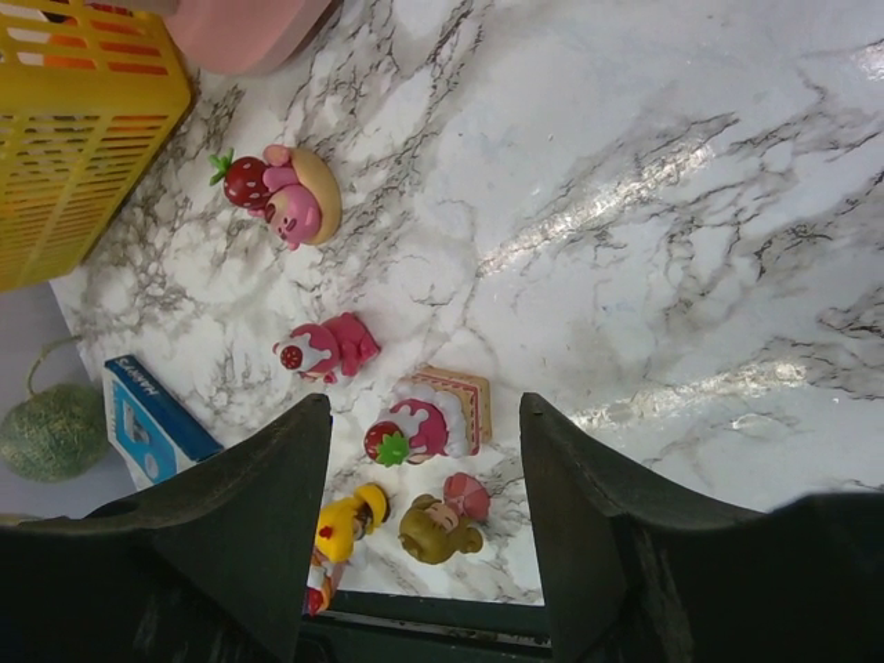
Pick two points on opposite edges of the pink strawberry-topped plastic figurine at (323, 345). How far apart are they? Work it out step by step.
Real span ≈ 4.1 cm
Edge pixels: (309, 324), (345, 376)
Apparent span = √((345 - 309)² + (376 - 324)²) = 63 px
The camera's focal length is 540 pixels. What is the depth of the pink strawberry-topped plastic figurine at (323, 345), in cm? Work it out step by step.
Distance from the camera = focal length · real span / apparent span = 540 · 4.1 / 63 = 35.1 cm
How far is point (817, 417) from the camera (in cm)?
20.6
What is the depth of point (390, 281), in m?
0.329
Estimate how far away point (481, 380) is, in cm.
30.2
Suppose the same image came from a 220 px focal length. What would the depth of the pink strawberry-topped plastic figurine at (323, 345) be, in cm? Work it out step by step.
Distance from the camera = focal length · real span / apparent span = 220 · 4.1 / 63 = 14.3 cm
